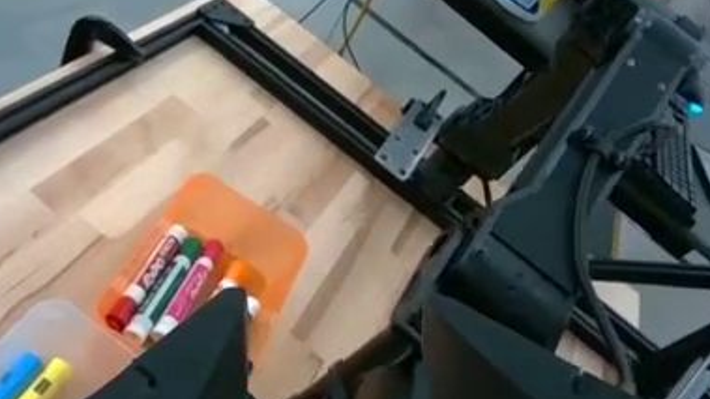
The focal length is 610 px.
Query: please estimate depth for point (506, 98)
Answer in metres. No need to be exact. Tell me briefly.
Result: The camera sees point (506, 98) at a depth of 0.63 m.
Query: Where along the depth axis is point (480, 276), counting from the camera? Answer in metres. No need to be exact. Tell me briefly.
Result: Point (480, 276) is at a depth of 0.32 m.
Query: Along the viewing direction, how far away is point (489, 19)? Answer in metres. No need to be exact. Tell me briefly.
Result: Point (489, 19) sits 0.98 m from the camera.
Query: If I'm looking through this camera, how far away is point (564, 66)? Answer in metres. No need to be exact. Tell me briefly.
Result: The range from the camera to point (564, 66) is 0.52 m.
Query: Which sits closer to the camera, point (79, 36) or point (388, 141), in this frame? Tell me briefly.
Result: Of point (388, 141) and point (79, 36), the one nearer the lens is point (79, 36).
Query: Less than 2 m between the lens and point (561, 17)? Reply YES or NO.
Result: YES.
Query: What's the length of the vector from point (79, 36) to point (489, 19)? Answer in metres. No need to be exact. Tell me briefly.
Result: Point (489, 19) lies at a distance from point (79, 36) of about 0.62 m.
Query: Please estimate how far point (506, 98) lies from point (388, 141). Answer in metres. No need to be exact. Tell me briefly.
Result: The 3D distance between point (506, 98) and point (388, 141) comes to 0.21 m.
